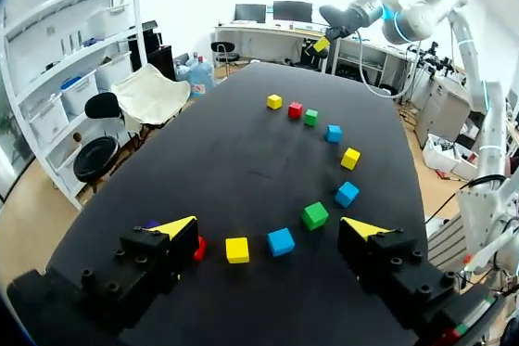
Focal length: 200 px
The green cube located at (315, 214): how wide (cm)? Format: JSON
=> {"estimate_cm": 3.8}
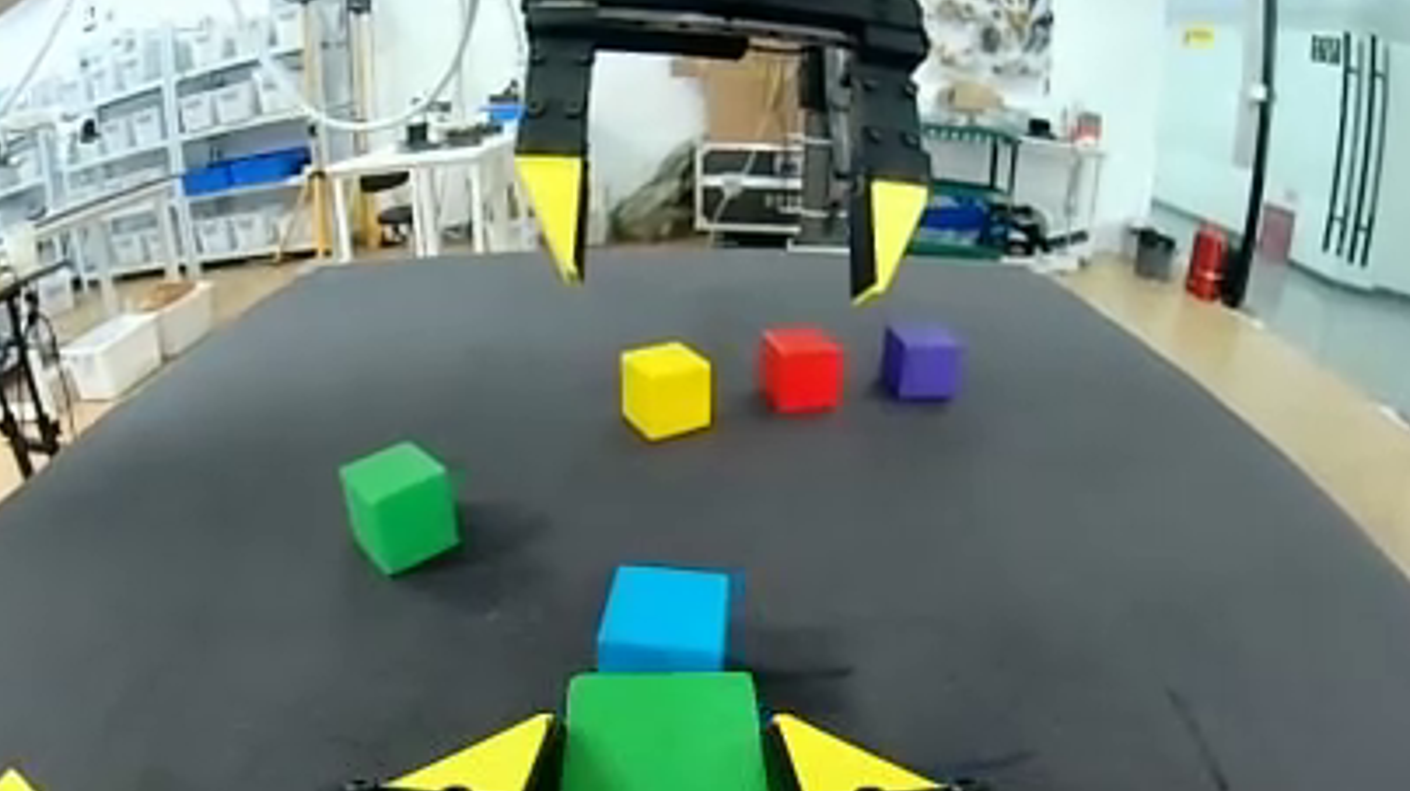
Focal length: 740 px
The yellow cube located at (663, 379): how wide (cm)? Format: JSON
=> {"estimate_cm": 3.8}
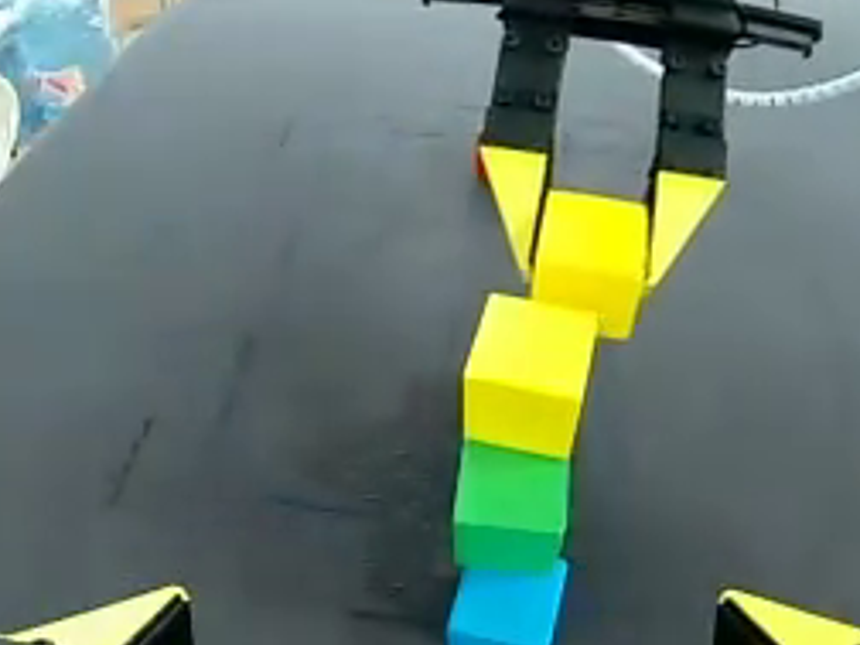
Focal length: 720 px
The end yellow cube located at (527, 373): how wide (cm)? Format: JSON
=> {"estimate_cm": 3.0}
